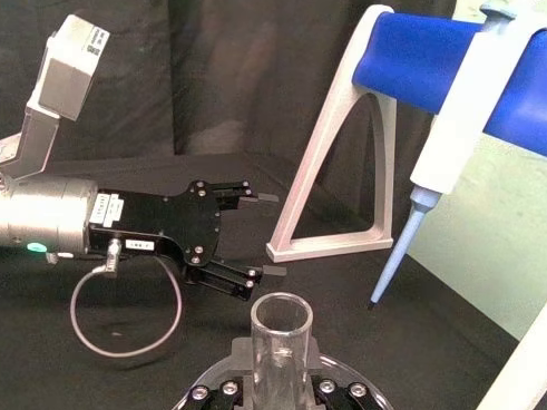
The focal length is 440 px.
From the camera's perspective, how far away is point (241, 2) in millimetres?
702

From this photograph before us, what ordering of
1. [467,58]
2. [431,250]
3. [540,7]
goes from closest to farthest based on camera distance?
[467,58]
[540,7]
[431,250]

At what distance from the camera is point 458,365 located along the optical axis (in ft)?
1.322

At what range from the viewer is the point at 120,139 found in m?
0.718

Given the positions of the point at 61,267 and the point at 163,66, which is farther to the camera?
the point at 163,66

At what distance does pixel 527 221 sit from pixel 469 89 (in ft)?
1.759

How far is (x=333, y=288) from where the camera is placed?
482 mm

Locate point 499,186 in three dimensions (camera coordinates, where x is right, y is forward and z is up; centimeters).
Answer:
(38.1, 76.9, 3.1)

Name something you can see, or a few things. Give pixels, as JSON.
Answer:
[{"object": "test tube", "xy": [280, 345]}]

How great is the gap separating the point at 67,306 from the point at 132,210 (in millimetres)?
140

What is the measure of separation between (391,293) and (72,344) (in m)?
0.325

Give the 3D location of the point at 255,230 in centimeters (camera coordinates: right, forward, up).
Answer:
(-2.4, 56.4, -3.2)

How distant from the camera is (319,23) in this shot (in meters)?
0.758

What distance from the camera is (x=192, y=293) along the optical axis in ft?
1.420

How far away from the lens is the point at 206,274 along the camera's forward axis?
32.4cm

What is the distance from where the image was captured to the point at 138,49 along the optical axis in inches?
25.85

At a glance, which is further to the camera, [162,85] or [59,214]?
[162,85]

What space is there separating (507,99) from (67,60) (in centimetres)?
26.8
